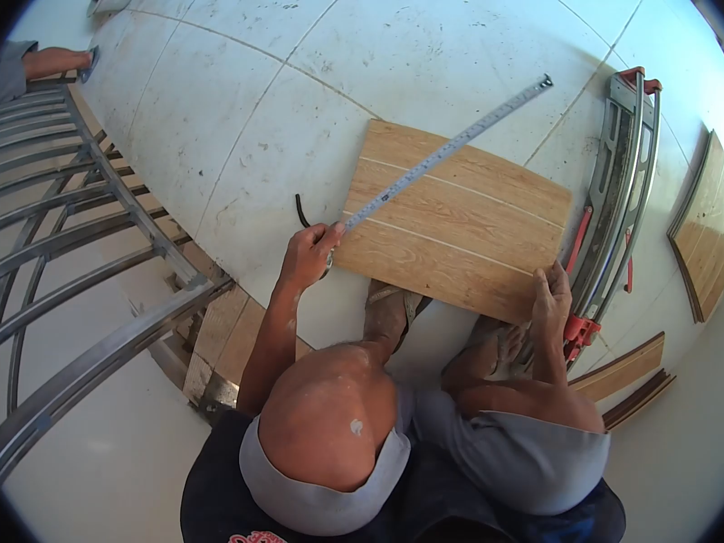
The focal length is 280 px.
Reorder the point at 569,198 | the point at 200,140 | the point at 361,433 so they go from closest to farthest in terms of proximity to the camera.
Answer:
1. the point at 361,433
2. the point at 569,198
3. the point at 200,140

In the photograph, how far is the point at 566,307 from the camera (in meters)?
0.361

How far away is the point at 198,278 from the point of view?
0.551 metres

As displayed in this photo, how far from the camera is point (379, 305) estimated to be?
0.525 metres

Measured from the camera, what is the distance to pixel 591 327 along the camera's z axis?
0.395 meters

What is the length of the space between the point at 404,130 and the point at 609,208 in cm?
43.0

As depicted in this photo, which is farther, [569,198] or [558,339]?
[569,198]

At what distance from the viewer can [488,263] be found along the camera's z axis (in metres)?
0.456

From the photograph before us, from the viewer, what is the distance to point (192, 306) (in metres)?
0.529

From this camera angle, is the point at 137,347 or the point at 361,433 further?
the point at 137,347

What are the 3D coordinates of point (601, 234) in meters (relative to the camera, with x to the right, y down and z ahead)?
(0.467, -0.071, 0.389)

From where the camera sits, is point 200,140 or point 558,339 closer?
point 558,339

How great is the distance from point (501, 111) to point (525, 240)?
240mm

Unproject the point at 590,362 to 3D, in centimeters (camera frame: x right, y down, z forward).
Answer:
(59.3, 24.0, 51.3)

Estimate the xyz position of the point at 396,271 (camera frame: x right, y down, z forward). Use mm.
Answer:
(61, 1, 490)

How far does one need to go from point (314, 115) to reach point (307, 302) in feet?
1.630

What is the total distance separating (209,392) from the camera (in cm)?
95.0

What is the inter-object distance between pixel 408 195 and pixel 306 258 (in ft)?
0.665

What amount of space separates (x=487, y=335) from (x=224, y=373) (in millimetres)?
835

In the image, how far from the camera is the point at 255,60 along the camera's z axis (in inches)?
18.10

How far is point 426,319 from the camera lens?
614mm

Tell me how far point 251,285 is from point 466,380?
1.794 ft

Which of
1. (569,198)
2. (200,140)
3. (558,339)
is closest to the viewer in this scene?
(558,339)
